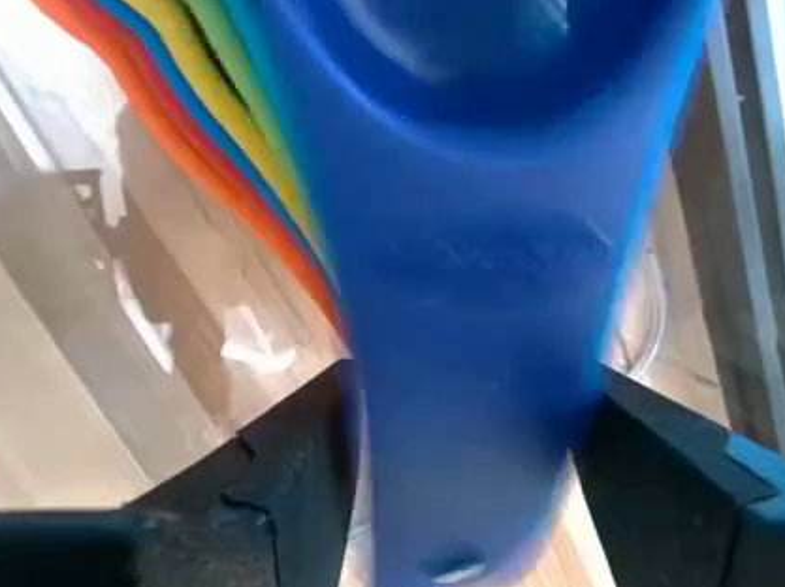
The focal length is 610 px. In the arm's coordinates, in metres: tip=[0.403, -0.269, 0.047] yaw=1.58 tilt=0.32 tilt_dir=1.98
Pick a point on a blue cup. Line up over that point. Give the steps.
Blue cup: pixel (496, 51)
Where the gripper would land: (470, 381)
Gap right in the image ~ -0.011 m, after correcting for the viewing angle (in raw pixels, the point is right of the landing spot)
Gap up in the image ~ 0.052 m
Image right, in the arm's axes = (cos(yaw), sin(yaw)) = (cos(1.58), sin(1.58)) = (-0.009, 1.000)
Image up, in the arm's axes = (-sin(yaw), cos(yaw)) = (-1.000, -0.009)
Move = gap right * image right + gap up * image up = -0.011 * (-0.009, 1.000) + 0.052 * (-1.000, -0.009) = (-0.052, -0.011) m
Goal = tip + move = (0.403, -0.269) + (-0.052, -0.011) = (0.351, -0.280) m
Length of the move = sqrt((-0.052)**2 + (-0.011)**2) = 0.053 m
Lined up before moving (within 0.02 m)? 0.053 >= 0.02, so no
